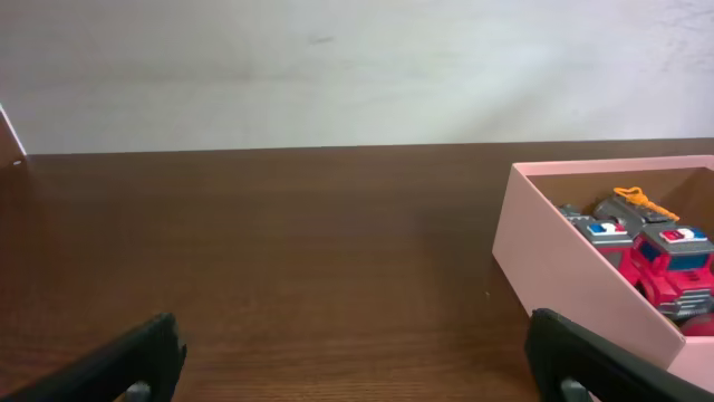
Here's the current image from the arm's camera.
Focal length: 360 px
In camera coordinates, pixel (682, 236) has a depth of 0.271 m.
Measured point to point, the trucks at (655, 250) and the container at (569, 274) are 0.091 m apart.
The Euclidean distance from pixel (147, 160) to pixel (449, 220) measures 0.486 m.
